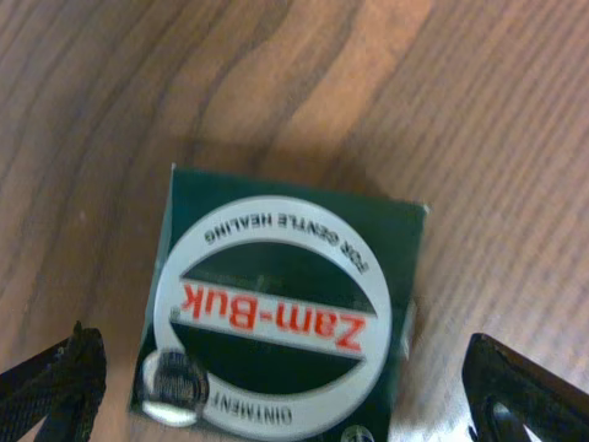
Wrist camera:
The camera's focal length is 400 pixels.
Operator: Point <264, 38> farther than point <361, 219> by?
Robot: The gap is 3 centimeters.
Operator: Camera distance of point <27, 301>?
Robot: The depth is 12 centimeters.
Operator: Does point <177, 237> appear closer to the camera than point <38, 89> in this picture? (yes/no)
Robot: yes
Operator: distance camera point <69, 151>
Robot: Its depth is about 12 centimeters.
